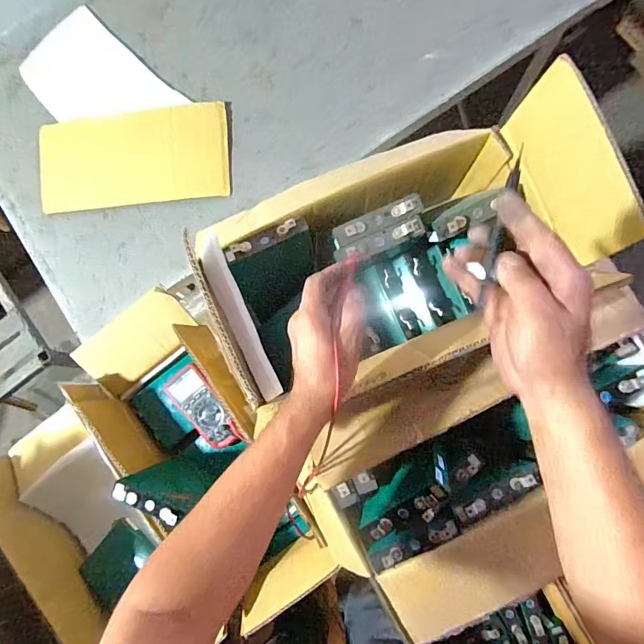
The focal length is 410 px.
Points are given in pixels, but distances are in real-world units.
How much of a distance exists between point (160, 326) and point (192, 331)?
0.138m

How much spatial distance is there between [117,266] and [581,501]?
976 mm

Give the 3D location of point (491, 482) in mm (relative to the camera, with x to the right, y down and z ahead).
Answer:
(236, 229, 559)

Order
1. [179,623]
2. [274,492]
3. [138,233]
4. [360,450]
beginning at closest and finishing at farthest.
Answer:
[179,623], [274,492], [360,450], [138,233]

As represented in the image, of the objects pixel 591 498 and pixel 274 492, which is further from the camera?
pixel 274 492

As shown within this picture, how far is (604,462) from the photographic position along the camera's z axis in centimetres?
31.1

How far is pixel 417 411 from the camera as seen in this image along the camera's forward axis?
530 mm

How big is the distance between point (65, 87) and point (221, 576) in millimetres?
1162

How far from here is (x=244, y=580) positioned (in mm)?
343

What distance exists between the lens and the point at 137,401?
841 millimetres

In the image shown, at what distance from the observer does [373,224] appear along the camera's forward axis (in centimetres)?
63.1

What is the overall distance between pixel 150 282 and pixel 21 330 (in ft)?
0.936

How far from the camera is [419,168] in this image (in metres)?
0.693

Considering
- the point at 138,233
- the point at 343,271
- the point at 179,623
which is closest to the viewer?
the point at 179,623

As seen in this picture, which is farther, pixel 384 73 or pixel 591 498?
pixel 384 73

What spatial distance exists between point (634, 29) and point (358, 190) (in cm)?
100.3

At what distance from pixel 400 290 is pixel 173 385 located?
0.472 meters

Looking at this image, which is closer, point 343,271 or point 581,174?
point 343,271

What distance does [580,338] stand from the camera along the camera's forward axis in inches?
12.59

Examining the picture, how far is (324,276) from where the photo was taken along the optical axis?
1.434ft

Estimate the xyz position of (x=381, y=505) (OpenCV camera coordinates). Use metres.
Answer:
(0.086, 0.271, 0.571)

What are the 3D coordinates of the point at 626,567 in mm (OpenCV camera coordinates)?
(226, 185, 294)

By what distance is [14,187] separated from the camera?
39.04 inches
